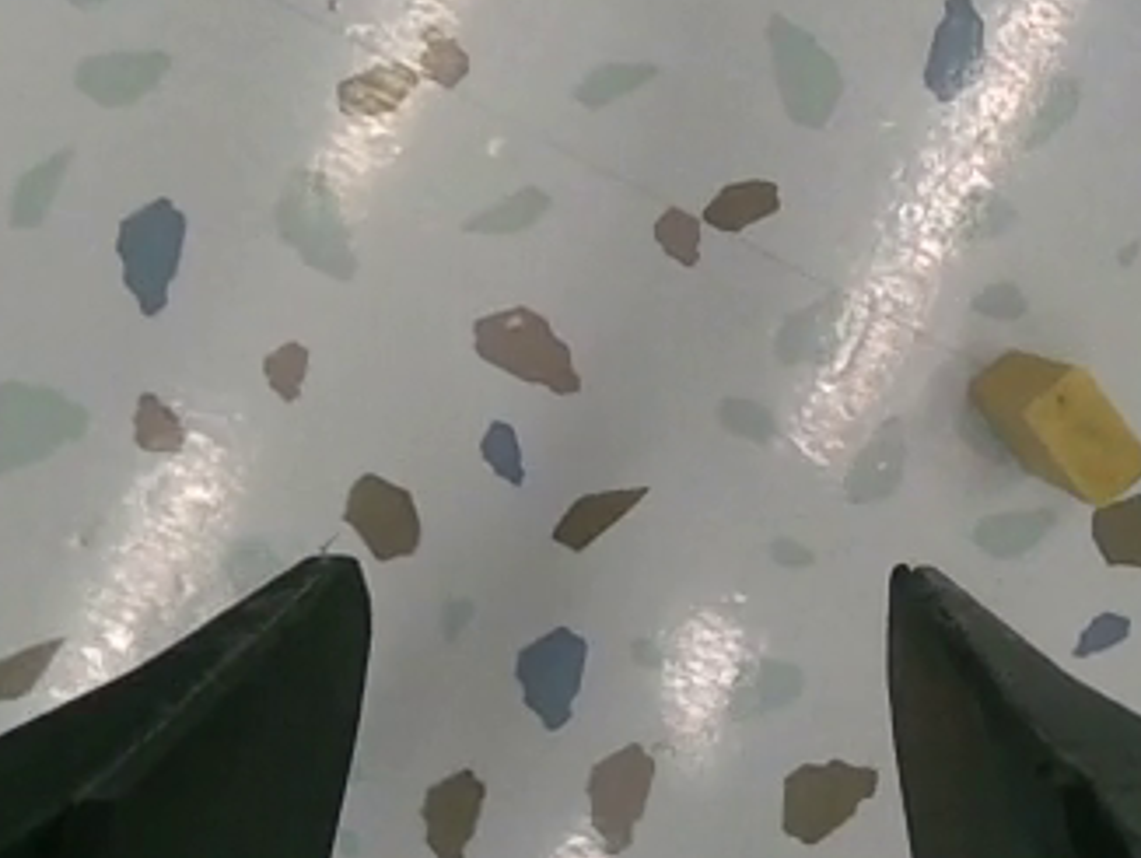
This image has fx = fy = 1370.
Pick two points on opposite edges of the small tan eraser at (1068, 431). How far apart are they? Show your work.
True size ≈ 3.3 cm
Opposite edges: (998, 361), (1129, 492)
Apparent size = √((1129 - 998)² + (492 - 361)²) = 185 px
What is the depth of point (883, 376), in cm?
25.0
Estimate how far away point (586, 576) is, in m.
0.248
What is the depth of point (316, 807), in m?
0.125
